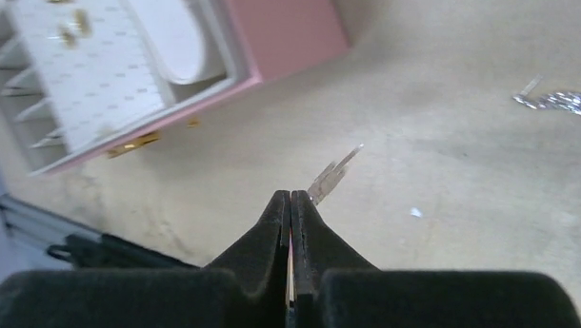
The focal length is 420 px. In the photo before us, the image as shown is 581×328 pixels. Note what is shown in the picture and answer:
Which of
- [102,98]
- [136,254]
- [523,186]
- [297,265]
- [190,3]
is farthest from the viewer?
[136,254]

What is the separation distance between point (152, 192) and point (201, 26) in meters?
0.25

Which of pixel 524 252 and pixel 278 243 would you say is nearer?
pixel 278 243

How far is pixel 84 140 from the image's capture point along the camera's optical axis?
0.790 feet

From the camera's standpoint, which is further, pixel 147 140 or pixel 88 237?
pixel 88 237

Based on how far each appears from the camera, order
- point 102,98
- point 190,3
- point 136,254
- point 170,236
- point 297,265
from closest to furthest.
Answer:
point 297,265 → point 190,3 → point 102,98 → point 170,236 → point 136,254

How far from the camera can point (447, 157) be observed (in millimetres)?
207

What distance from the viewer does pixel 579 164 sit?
0.574 feet

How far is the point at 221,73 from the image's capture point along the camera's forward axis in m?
0.17

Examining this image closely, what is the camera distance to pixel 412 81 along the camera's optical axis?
20.3 cm

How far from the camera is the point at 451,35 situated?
0.607ft

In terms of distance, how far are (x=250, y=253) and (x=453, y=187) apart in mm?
154

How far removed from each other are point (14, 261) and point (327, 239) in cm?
70.8

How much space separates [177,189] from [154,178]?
2.8 centimetres

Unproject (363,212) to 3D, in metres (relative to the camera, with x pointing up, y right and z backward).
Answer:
(-0.029, 0.044, -0.250)

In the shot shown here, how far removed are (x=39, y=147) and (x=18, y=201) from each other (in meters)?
0.35

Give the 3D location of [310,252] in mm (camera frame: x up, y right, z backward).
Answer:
(-19, 4, -89)

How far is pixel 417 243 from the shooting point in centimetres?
23.6

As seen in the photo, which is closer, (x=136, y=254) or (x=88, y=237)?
(x=136, y=254)

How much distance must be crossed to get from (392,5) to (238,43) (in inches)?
3.38

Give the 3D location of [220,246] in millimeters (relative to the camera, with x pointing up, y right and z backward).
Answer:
(-69, -58, -346)

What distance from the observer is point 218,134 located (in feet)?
0.97

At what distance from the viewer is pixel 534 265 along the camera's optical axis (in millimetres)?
203
